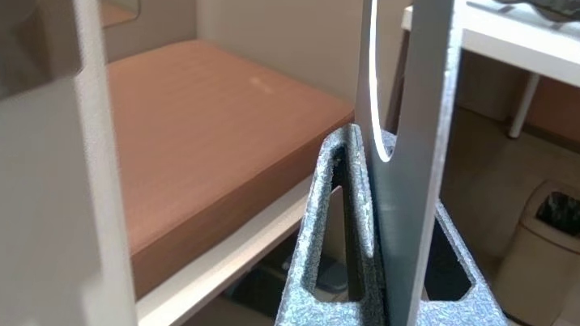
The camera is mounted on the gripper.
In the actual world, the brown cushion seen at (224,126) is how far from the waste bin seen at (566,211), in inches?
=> 32.7 inches
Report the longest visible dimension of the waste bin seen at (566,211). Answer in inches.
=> 13.3 inches
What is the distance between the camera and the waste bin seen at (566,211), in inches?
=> 48.1 inches
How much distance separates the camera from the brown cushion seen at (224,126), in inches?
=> 34.0 inches
